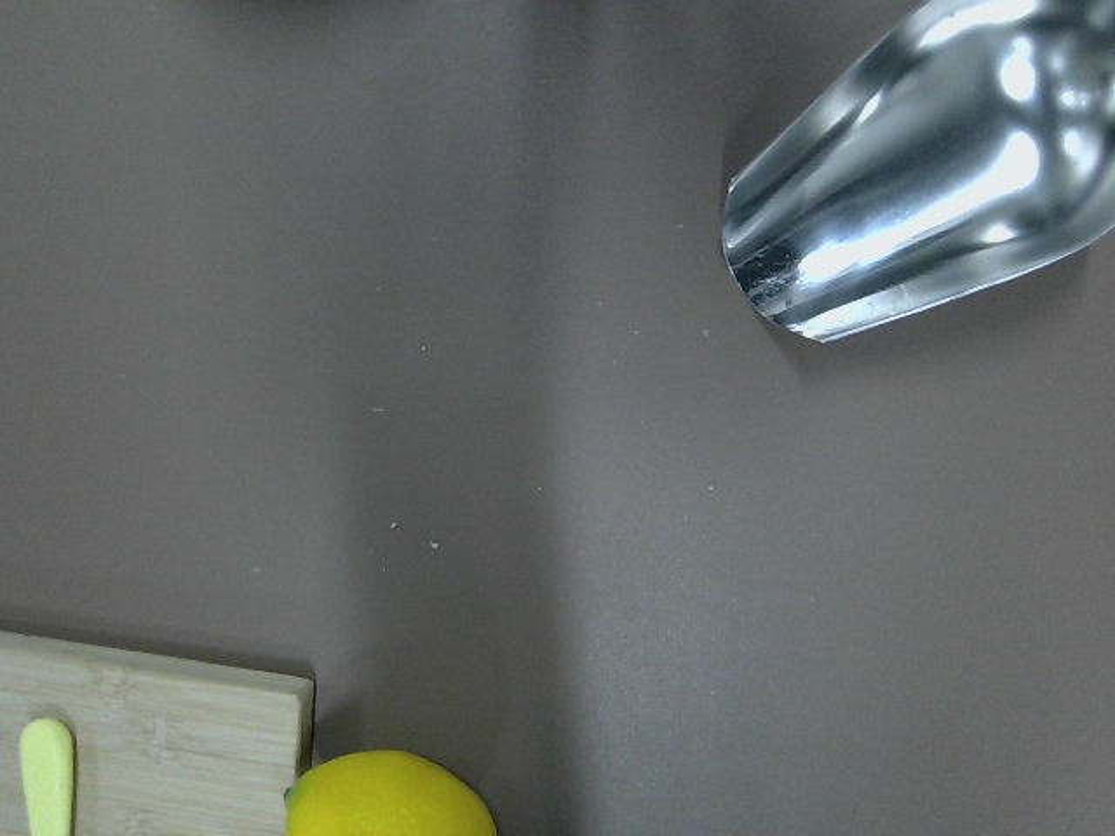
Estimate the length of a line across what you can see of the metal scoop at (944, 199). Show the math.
Actual size ≈ 9.4 cm
Edge pixels: (886, 36), (977, 290)
Size in the image = sqrt((977 - 886)^2 + (290 - 36)^2) = 270 px
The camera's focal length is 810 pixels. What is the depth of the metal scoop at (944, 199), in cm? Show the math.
Distance from the camera = focal length * actual size / size in the image = 810 * 9.4 / 270 = 28.2 cm
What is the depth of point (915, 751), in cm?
33.5
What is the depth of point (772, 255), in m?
0.305
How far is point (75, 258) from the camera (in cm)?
34.5
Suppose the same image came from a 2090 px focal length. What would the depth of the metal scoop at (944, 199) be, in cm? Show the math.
Distance from the camera = focal length * actual size / size in the image = 2090 * 9.4 / 270 = 72.8 cm
